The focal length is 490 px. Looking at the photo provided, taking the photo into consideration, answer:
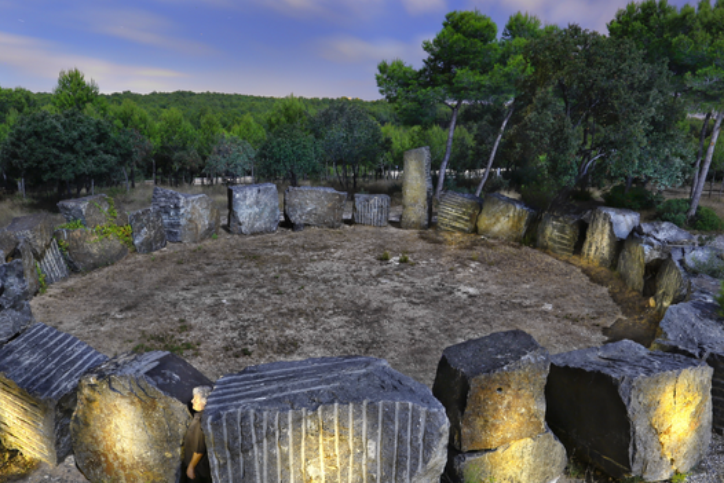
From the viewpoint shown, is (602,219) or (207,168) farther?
(207,168)

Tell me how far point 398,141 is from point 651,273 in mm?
33517

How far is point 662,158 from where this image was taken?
16.0 m

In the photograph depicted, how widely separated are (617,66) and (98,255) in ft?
52.4

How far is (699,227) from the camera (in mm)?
19724

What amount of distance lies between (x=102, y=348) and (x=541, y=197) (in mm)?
19936

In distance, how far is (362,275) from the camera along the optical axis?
1115 centimetres

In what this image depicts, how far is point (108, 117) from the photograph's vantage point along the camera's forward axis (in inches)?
1311

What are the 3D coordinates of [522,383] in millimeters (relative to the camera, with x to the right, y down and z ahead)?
(1404, 1249, 4118)

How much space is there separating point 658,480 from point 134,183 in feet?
118

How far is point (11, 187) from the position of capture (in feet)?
104

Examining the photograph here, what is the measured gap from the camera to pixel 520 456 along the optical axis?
4.18 m

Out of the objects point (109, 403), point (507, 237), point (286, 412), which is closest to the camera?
point (286, 412)

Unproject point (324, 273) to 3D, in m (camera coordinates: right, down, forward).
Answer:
(-0.87, 0.78, 11.33)

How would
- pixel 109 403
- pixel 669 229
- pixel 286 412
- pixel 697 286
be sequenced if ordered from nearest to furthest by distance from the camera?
pixel 286 412, pixel 109 403, pixel 697 286, pixel 669 229

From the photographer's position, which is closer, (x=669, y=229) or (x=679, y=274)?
(x=679, y=274)

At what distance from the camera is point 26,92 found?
186 feet

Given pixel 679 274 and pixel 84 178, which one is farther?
pixel 84 178

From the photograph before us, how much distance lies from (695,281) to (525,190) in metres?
17.7

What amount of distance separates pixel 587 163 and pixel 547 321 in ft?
33.9

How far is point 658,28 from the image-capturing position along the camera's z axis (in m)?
20.7

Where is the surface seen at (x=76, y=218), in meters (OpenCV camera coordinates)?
(-6.41, -0.47, 11.18)

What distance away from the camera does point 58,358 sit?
496cm
